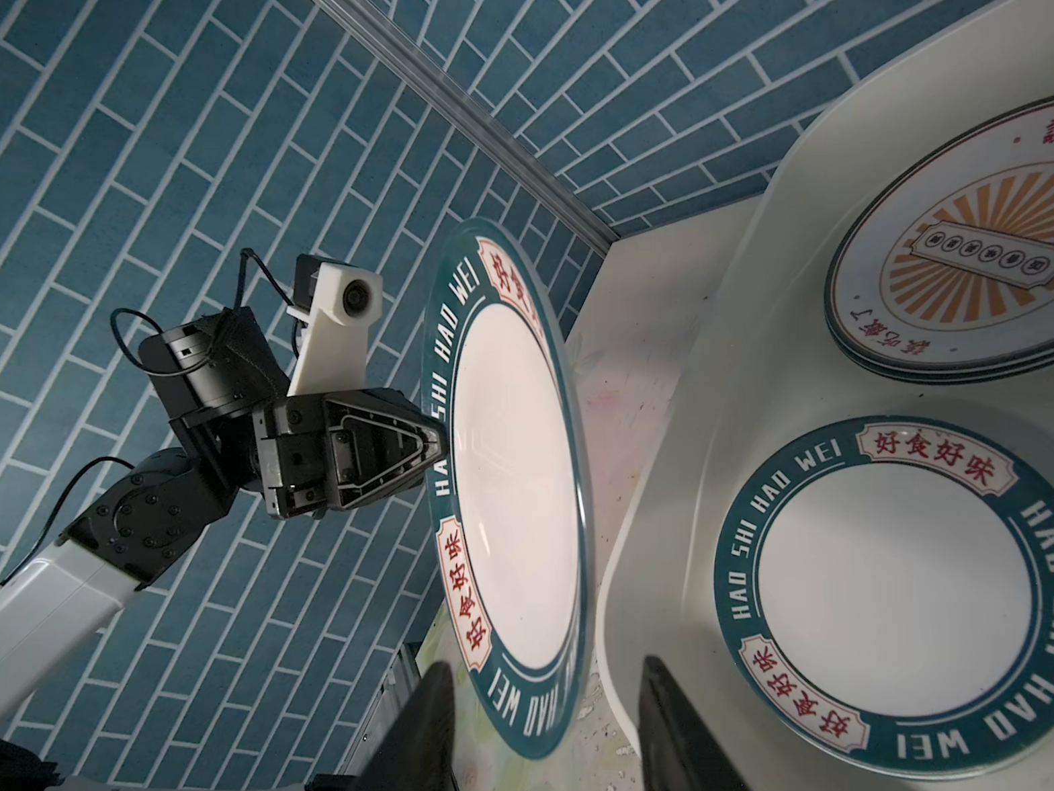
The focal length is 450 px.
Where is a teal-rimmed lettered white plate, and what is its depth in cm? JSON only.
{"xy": [909, 578], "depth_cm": 25.0}
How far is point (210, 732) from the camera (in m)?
0.646
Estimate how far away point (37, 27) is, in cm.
47.7
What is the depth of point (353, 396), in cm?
25.0
